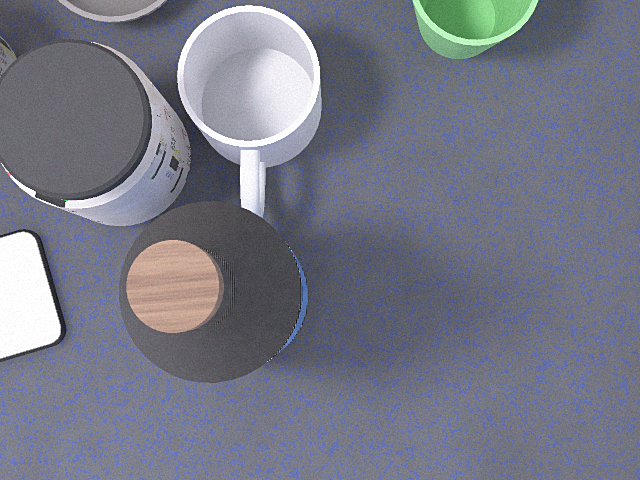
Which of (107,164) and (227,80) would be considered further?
(227,80)

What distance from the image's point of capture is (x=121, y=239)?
2.265 ft

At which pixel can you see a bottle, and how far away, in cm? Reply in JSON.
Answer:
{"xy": [204, 290], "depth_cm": 38.7}

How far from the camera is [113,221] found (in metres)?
0.651

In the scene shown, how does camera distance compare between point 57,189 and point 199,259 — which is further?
point 57,189

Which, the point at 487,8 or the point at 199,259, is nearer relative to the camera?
the point at 199,259

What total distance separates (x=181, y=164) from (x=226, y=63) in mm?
75

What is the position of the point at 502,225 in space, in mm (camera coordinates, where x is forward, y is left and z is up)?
(688, -105, 8)

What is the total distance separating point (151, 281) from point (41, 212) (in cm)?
32.4

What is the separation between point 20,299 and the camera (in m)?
0.681

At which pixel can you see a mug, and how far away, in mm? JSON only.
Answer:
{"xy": [252, 91], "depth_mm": 690}

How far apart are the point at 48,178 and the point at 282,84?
0.611 feet

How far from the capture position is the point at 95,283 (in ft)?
2.260

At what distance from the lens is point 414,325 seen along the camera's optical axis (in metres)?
0.686

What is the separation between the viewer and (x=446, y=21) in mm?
691

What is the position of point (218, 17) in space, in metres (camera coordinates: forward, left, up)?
(0.607, 0.051, 0.112)

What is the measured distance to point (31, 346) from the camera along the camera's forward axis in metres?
0.679

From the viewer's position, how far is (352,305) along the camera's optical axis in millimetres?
687

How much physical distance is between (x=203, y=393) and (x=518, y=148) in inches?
9.01
